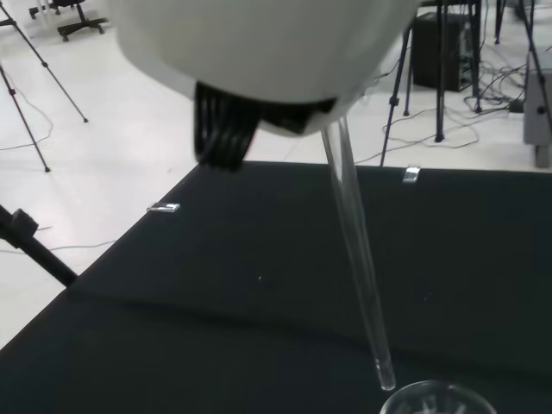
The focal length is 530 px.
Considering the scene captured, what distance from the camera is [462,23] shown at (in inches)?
104.84

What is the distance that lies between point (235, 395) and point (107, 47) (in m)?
4.933

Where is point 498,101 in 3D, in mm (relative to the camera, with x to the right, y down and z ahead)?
(1099, -533, 2651)

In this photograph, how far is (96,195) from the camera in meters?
2.426

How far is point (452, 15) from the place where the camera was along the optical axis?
2706mm

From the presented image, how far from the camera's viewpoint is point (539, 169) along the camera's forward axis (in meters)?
2.078

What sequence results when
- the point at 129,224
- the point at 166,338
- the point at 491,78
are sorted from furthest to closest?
1. the point at 491,78
2. the point at 129,224
3. the point at 166,338

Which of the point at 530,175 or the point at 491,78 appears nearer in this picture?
the point at 530,175

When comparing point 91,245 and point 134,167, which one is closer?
point 91,245

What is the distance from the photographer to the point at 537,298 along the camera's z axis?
0.494 m

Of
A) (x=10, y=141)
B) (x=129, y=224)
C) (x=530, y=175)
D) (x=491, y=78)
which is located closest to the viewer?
(x=530, y=175)

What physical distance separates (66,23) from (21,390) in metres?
5.787

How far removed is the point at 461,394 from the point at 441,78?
2.132m

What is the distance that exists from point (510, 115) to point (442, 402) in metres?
2.454

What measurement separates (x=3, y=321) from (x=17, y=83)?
300.8 centimetres

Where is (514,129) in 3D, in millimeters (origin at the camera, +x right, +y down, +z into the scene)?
(1049, -348, 2366)

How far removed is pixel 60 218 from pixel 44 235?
0.123 m

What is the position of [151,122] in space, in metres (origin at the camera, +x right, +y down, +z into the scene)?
(-0.751, -0.508, 3.122)

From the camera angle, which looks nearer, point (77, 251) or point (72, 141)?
point (77, 251)

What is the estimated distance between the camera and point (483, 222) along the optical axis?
60.6cm

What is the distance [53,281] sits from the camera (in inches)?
73.66

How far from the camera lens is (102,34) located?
17.474 ft

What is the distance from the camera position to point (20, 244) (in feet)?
1.991
